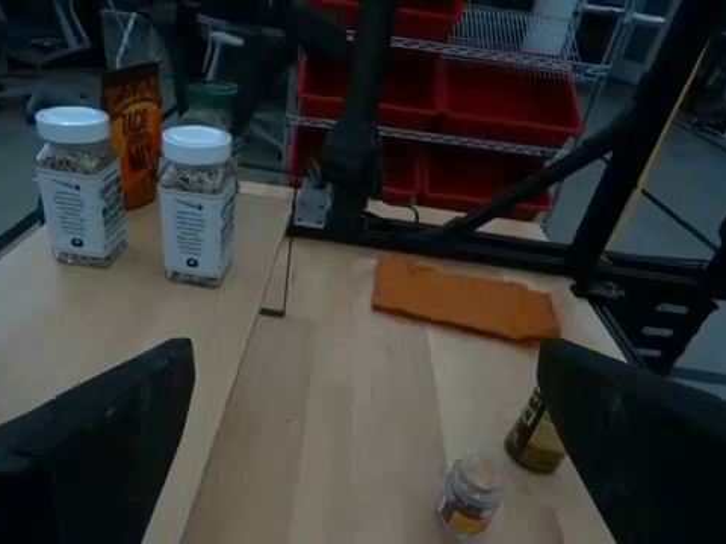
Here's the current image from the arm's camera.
For this image, determine the depth of the surface at 717,117. Reply in plain English.
Answer: The image puts the surface at 717,117 at a depth of 535 centimetres.
depth of the surface at 309,390
Reply in plain English.
Answer: From the lens, the surface at 309,390 is about 47 centimetres away.
Which is more close to camera, the surface at 301,77 or the surface at 584,26? Reply in plain English.
Answer: Comparing how far the surface at 301,77 and the surface at 584,26 are from the camera, the nearer is the surface at 301,77.
